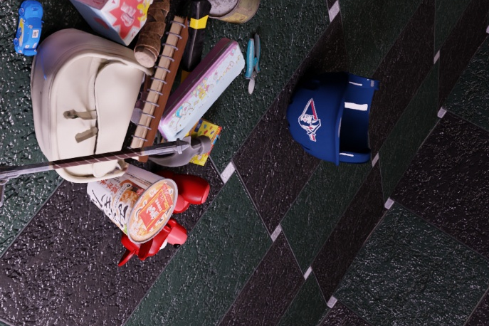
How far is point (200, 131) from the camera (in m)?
1.297
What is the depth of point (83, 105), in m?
0.892
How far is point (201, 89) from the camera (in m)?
1.147
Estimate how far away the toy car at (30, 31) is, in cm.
88.2
